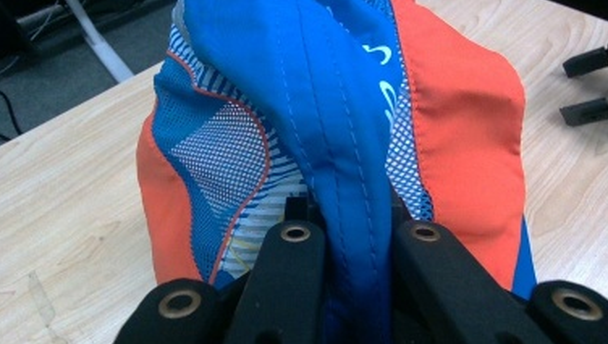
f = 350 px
The camera's distance to pixel [73, 68] comes out to one hundred forty-seven centimetres.
The camera's distance to pixel [47, 100] comes out to one hundred thirty-six centimetres.
The camera's distance to pixel [60, 175] comes out to thirty-eight centimetres.
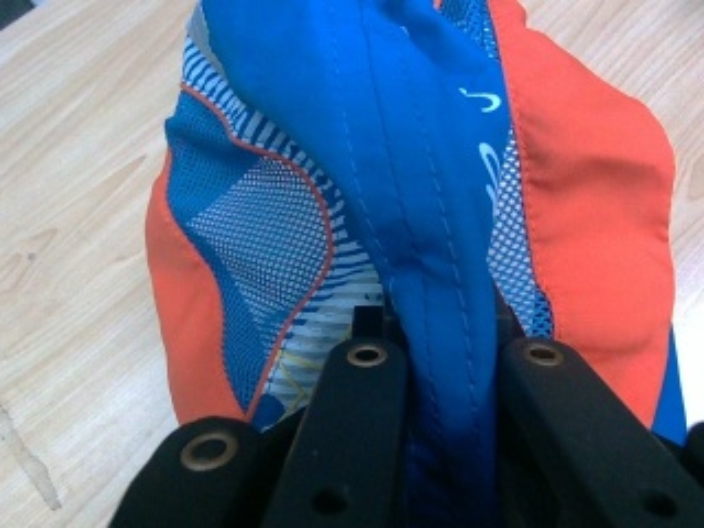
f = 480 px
The camera's distance to pixel [377, 62] comes out to nine centimetres.
The camera's distance to pixel [34, 405] comes out to twenty-seven centimetres.
The camera's distance to pixel [507, 350] comes out to eight centimetres.
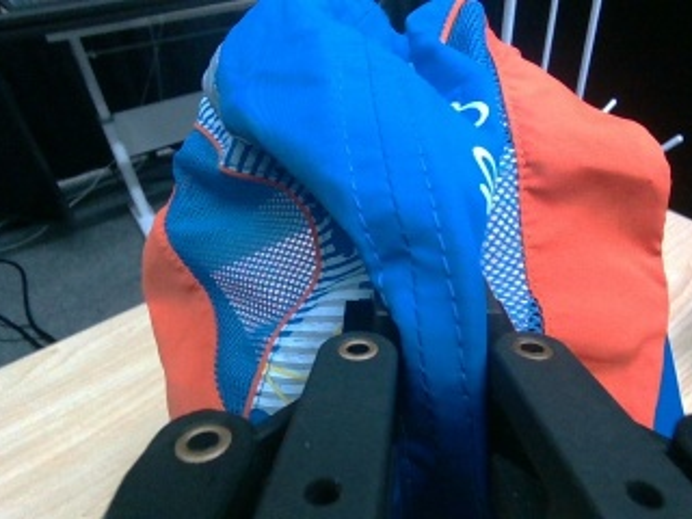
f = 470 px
The camera's distance to pixel [256, 208] comes out to twelve centimetres.
The camera's distance to pixel [132, 35] comes out to one hundred sixty-five centimetres.
The camera's distance to pixel [5, 59] comes out to one hundred sixty-five centimetres.
